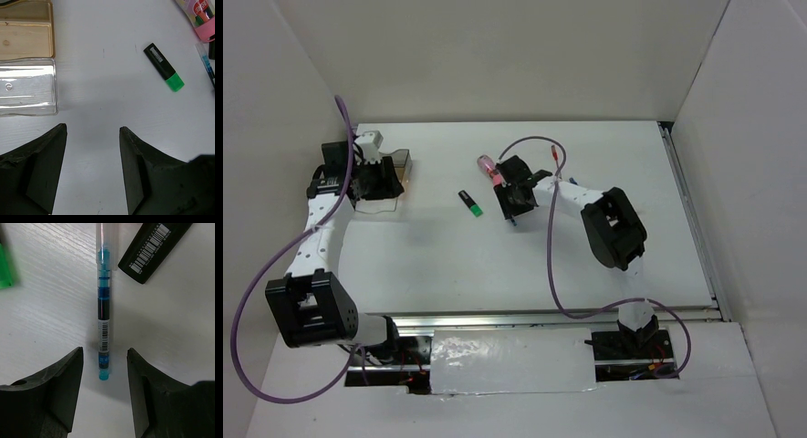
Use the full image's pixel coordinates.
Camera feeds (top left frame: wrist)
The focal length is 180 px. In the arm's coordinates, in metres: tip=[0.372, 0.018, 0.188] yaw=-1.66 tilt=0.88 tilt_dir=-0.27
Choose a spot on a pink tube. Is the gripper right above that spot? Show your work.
Pink tube: pixel (202, 15)
Where the gripper would land: (76, 116)
Error right in the image ≈ 0.228 m
Error up in the image ≈ 0.187 m
Image right, in the arm's axes = (cos(yaw), sin(yaw)) = (cos(-1.66), sin(-1.66)) = (-0.089, -0.996)
Image up, in the arm's axes = (-sin(yaw), cos(yaw)) = (0.996, -0.089)
Move = error right · image right + error up · image up = 0.228 · (-0.089, -0.996) + 0.187 · (0.996, -0.089) = (0.166, -0.244) m
New position = tip + move = (0.372, 0.018) + (0.166, -0.244) = (0.538, -0.226) m
Length of the move = √(0.166² + (-0.244)²) = 0.295 m
Lined up (within 0.02 m)? 0.295 ≥ 0.02, so no
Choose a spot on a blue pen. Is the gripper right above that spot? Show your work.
Blue pen: pixel (210, 71)
Where the gripper would land: (76, 116)
Error right in the image ≈ 0.280 m
Error up in the image ≈ 0.093 m
Image right, in the arm's axes = (cos(yaw), sin(yaw)) = (cos(-1.66), sin(-1.66)) = (-0.089, -0.996)
Image up, in the arm's axes = (-sin(yaw), cos(yaw)) = (0.996, -0.089)
Move = error right · image right + error up · image up = 0.280 · (-0.089, -0.996) + 0.093 · (0.996, -0.089) = (0.068, -0.287) m
New position = tip + move = (0.372, 0.018) + (0.068, -0.287) = (0.440, -0.269) m
Length of the move = √(0.068² + (-0.287)²) = 0.295 m
Lined up (within 0.02 m)? 0.295 ≥ 0.02, so no
